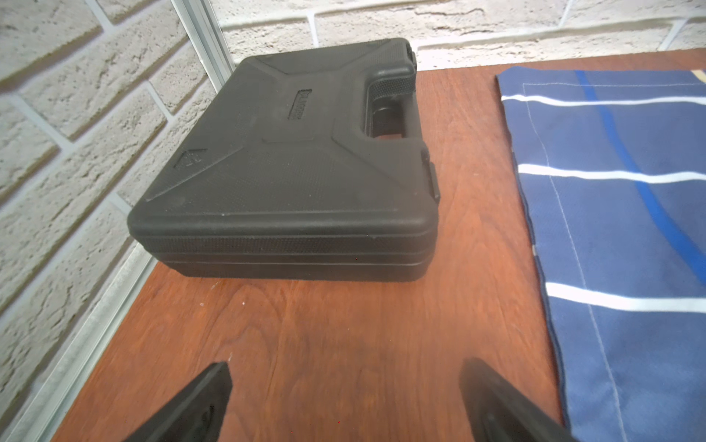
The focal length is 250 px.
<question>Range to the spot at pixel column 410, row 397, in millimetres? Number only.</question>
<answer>132</answer>
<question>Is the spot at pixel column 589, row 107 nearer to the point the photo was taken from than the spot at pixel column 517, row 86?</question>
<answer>yes</answer>
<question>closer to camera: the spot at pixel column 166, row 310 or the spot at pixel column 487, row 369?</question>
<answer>spot at pixel column 487, row 369</answer>
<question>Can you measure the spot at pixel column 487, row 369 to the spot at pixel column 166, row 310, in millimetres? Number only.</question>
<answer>211</answer>
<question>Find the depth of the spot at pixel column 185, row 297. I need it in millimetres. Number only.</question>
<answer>188</answer>
